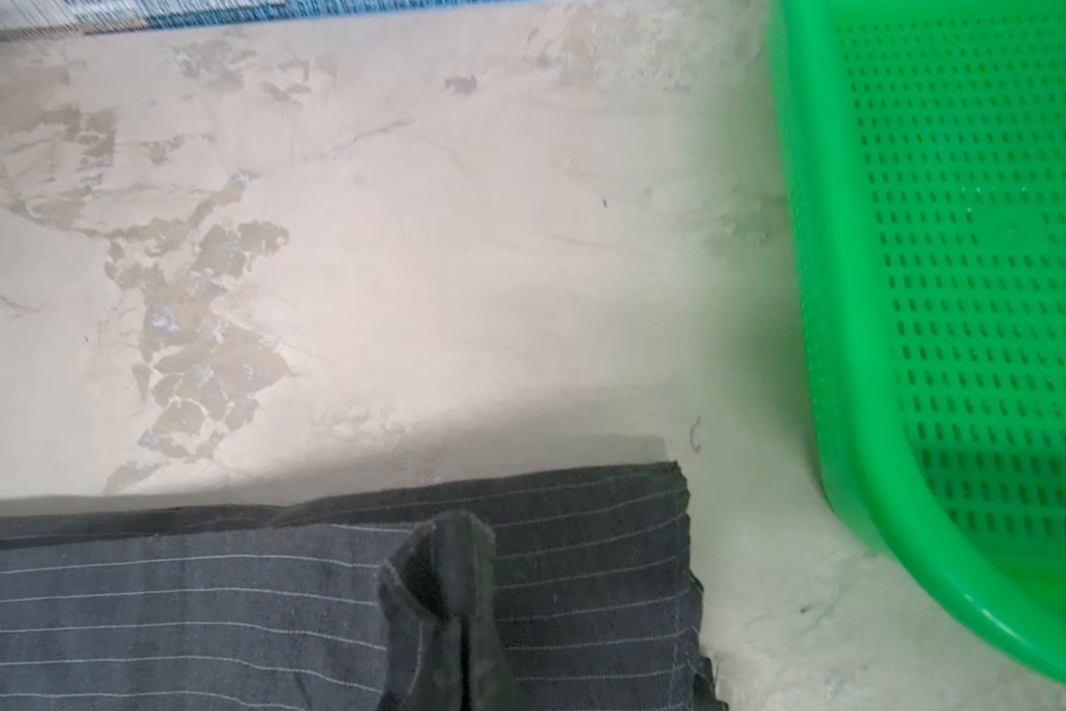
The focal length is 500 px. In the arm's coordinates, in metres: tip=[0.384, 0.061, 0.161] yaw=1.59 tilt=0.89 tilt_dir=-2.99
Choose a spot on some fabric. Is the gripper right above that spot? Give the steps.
Fabric: at (137, 666)
Going straight down, the gripper lands at: (509, 630)
Gap right in the picture: about -0.150 m
Gap up in the picture: about -0.011 m
Picture right, in the arm's axes = (cos(yaw), sin(yaw)) = (cos(1.59), sin(1.59)) = (-0.019, 1.000)
Picture up, in the arm's axes = (-sin(yaw), cos(yaw)) = (-1.000, -0.019)
Move = gap right * picture right + gap up * picture up = -0.150 * (-0.019, 1.000) + (-0.011) * (-1.000, -0.019) = (0.014, -0.150) m
Target = tip + move = (0.384, 0.061) + (0.014, -0.150) = (0.398, -0.089) m
Length of the move = sqrt(0.014^2 + (-0.150)^2) = 0.151 m
Lined up (within 0.02 m)? 0.151 >= 0.02, so no
